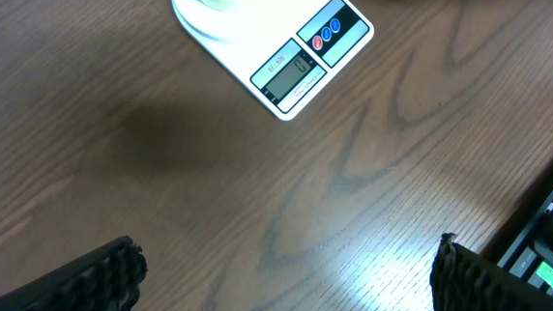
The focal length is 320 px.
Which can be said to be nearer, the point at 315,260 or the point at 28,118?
the point at 315,260

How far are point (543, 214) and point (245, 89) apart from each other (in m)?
0.34

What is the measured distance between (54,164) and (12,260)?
104 mm

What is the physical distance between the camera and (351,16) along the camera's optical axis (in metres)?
0.34

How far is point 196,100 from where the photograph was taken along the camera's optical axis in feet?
1.17

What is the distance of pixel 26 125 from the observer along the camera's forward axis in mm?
357

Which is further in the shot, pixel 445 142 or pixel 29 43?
pixel 29 43

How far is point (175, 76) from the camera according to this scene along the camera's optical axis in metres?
0.36

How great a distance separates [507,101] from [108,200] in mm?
458

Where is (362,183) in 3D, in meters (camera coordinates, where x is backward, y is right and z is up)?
(-0.338, 0.093, -0.030)

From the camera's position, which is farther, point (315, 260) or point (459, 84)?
point (459, 84)

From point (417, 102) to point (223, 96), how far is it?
21.9cm

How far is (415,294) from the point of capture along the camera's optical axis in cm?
32.1

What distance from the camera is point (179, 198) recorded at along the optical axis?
1.117 feet

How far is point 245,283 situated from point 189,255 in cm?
6.5

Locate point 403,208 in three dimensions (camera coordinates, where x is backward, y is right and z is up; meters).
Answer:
(-0.333, 0.137, -0.057)

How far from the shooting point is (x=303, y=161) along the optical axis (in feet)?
1.12

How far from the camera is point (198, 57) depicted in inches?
14.28

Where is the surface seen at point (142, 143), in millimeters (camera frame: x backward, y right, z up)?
(-350, -146, 13)

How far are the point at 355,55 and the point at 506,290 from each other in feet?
1.08

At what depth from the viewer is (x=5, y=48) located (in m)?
0.37
